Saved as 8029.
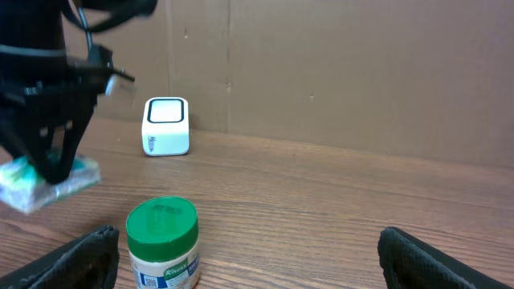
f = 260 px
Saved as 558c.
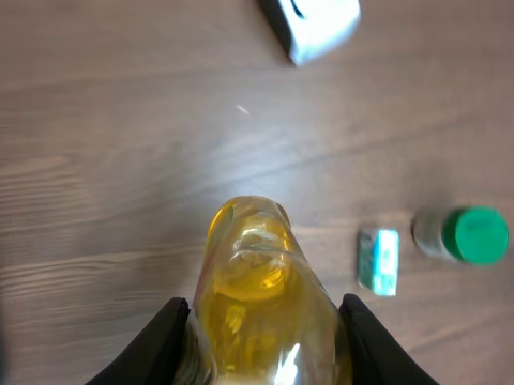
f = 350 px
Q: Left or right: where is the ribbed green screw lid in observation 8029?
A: left
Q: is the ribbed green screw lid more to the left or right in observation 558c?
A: right
